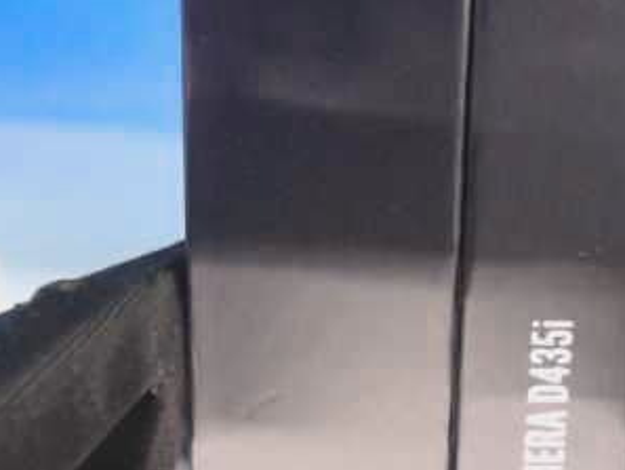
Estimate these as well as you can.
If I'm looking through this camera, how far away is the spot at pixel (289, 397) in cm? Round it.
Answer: 14 centimeters.
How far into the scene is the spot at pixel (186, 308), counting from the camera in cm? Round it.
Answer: 14 centimeters.
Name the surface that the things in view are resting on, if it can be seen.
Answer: No supporting surface is clearly visible.
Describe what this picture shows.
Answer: A close-up of a dark, glossy, box-like object with white sideways lettering ending in "D435i", beside a black angled part and a blue-to-white area at the left.
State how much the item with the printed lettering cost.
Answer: Can't tell from the photo.
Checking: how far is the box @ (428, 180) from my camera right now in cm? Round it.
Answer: 13 centimeters.
